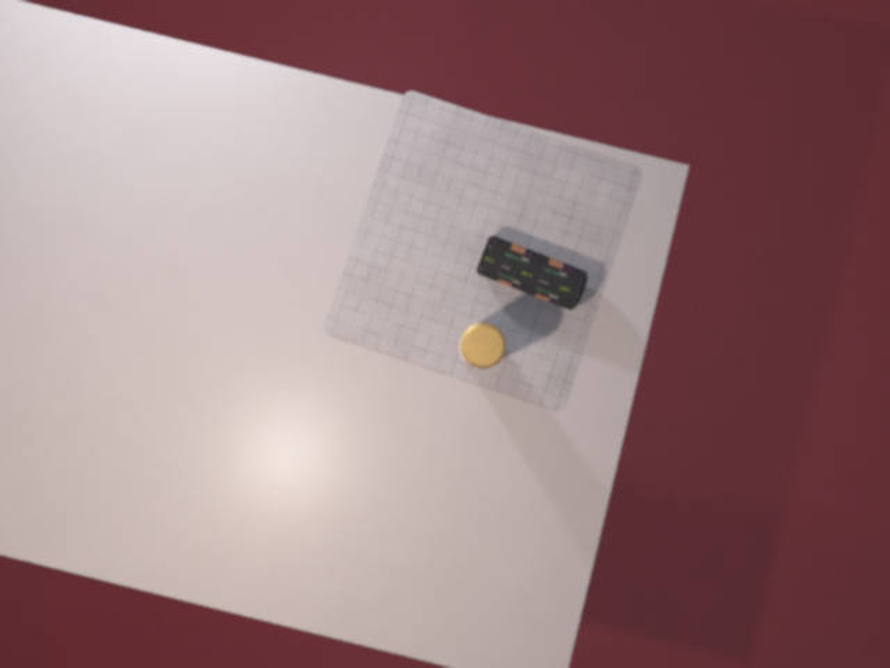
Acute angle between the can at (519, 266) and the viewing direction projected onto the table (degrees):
70°
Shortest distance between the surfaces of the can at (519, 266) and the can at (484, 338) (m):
0.058 meters
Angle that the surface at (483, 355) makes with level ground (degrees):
0°
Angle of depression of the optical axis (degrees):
88°
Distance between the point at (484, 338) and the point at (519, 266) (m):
0.131 meters
